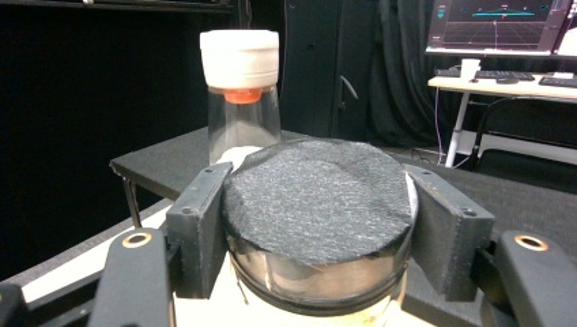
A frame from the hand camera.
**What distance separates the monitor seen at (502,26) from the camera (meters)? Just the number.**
1.51

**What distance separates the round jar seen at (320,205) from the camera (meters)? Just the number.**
0.07

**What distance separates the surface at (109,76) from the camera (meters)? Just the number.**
1.12

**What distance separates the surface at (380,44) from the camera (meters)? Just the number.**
2.09

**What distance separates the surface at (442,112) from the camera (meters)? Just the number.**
1.98

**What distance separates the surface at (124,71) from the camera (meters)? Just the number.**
1.16

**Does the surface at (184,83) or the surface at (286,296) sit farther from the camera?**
surface at (184,83)

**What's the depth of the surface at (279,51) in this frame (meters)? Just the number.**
1.70

